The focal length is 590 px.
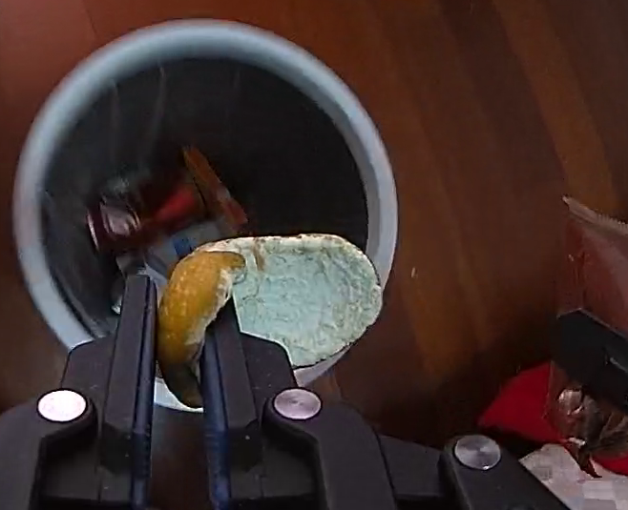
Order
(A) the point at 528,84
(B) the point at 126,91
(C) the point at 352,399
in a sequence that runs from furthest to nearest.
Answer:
(A) the point at 528,84, (C) the point at 352,399, (B) the point at 126,91

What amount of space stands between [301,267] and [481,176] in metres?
0.717

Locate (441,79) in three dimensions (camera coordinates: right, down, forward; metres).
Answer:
(0.185, -0.235, 0.780)

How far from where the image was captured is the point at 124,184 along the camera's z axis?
54.8 cm

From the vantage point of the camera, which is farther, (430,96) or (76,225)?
(430,96)

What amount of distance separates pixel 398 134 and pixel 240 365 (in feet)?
2.240

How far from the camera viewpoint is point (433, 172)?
760 mm

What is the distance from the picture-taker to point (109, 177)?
53.0 cm

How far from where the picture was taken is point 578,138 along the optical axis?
35.25 inches

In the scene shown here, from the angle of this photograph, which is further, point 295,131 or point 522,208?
point 522,208

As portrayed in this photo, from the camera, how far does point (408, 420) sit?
2.381 feet

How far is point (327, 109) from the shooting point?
406 millimetres

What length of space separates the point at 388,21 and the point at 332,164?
41.0cm

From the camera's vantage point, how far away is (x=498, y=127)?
2.681 ft

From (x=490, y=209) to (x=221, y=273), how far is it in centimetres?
73.8

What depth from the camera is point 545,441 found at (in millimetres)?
566

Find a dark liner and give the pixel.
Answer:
[128,131]

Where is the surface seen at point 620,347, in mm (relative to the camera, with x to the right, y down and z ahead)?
(92, 31, 157)
